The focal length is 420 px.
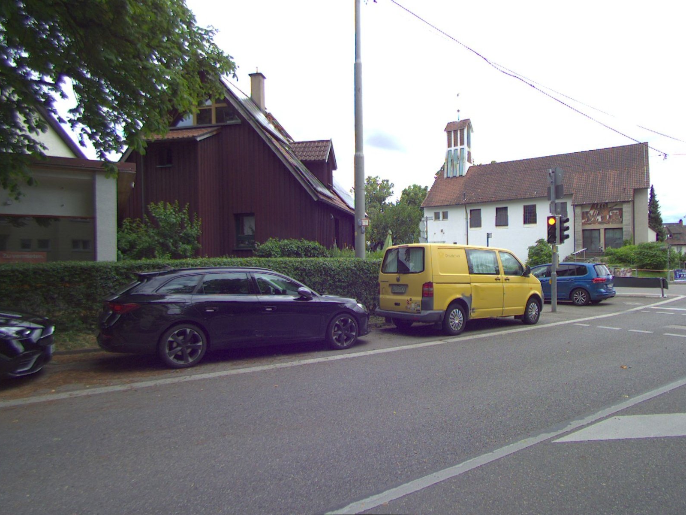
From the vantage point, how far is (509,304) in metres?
10.2

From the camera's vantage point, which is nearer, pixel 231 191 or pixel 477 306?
pixel 477 306

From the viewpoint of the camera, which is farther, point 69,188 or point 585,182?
point 585,182

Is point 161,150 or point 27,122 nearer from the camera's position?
point 27,122

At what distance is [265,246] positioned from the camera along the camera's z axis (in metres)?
14.7

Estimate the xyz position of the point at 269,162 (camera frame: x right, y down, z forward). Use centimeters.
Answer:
(-283, -353, 1653)

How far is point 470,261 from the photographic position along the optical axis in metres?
9.50

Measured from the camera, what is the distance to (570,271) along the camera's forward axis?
15.8 m

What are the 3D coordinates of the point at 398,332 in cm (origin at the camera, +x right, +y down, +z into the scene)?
(122, 156, 907)

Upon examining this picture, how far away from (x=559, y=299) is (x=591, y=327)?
304 inches

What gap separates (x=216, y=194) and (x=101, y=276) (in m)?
9.23

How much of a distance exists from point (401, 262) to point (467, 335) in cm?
255

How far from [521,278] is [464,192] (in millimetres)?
44913

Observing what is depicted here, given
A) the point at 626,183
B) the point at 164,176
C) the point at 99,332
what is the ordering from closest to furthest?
the point at 99,332, the point at 164,176, the point at 626,183

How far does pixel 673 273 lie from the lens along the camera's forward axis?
97.7 feet

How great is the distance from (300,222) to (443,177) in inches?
1813

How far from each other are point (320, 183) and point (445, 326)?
11950 mm

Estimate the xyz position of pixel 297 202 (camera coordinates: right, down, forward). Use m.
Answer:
(-1.68, -2.01, 16.18)

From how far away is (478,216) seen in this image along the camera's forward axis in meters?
52.1

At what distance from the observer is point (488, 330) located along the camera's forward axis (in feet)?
30.0

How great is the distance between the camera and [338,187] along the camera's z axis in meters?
22.7

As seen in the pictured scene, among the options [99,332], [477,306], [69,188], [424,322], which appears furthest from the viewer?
[69,188]

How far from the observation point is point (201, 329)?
21.5 feet
